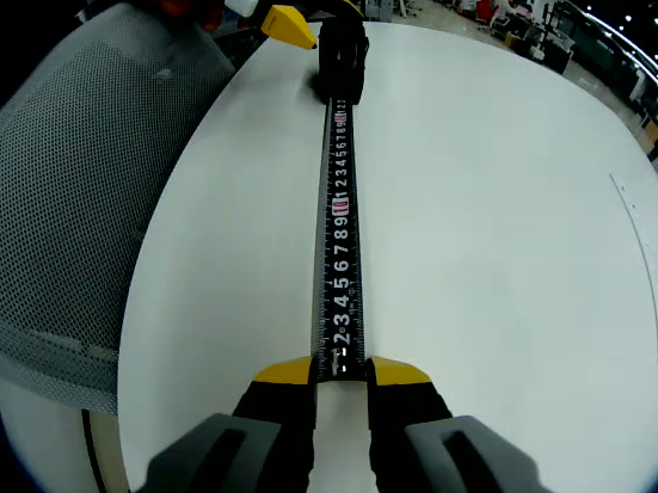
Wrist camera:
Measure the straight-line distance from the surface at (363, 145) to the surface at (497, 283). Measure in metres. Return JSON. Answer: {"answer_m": 0.151}
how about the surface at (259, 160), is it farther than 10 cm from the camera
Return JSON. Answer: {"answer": true}
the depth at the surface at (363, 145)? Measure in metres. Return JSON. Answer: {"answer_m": 0.199}
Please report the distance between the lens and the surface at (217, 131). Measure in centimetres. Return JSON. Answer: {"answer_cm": 22.1}
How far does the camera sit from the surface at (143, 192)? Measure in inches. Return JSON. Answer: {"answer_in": 7.8}
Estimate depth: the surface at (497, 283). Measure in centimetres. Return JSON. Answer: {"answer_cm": 14.1}
